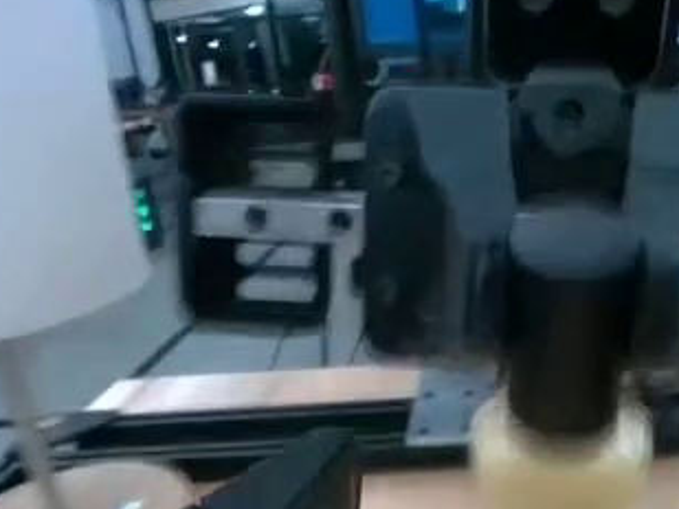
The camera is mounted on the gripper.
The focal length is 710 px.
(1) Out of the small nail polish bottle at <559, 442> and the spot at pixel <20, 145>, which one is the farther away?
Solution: It would be the spot at pixel <20, 145>.
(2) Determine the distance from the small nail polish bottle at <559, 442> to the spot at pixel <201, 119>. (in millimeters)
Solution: Roughly 124 millimeters in a straight line.
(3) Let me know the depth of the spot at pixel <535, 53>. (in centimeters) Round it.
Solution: Roughly 18 centimeters from the viewpoint.
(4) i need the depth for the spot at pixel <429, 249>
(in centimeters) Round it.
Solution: Approximately 15 centimeters.
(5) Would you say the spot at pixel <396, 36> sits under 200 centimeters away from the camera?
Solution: yes
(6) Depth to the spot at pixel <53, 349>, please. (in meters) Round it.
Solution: The spot at pixel <53, 349> sits about 3.23 meters away.
